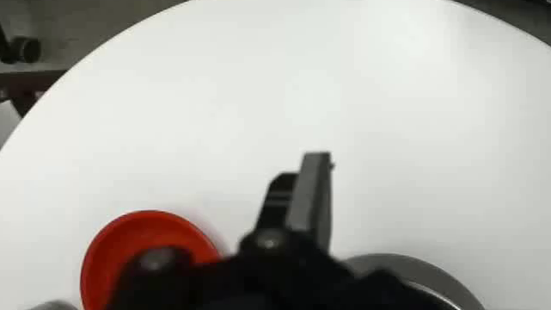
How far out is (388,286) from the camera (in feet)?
0.318

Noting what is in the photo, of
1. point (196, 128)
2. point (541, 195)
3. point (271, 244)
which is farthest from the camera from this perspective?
point (196, 128)

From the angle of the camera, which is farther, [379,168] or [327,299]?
[379,168]

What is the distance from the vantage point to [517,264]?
623 mm

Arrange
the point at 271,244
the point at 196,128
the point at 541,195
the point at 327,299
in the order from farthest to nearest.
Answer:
the point at 196,128
the point at 541,195
the point at 271,244
the point at 327,299

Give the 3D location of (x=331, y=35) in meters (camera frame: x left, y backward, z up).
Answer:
(-0.058, -0.656, 0.125)

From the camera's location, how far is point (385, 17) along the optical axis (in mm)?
635

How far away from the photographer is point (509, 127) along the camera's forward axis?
606 mm

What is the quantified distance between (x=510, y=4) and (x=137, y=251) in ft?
3.305

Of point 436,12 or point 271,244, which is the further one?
point 436,12

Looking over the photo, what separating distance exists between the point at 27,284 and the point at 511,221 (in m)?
0.566

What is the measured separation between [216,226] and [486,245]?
11.62 inches

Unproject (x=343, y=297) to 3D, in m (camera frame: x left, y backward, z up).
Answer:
(-0.010, -0.096, -0.021)

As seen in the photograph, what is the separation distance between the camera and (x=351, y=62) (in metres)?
0.652

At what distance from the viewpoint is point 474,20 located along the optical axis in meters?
0.606

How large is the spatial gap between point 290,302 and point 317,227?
2.7 cm

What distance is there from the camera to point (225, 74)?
70.1 cm

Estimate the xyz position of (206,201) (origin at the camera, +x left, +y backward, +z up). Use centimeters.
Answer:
(7.3, -72.8, -5.0)

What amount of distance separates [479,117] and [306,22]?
20.7 centimetres

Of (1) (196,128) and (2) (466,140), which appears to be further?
(1) (196,128)

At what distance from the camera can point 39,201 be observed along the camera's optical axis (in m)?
0.798

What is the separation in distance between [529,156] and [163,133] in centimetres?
39.8

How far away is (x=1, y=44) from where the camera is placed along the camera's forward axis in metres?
1.562
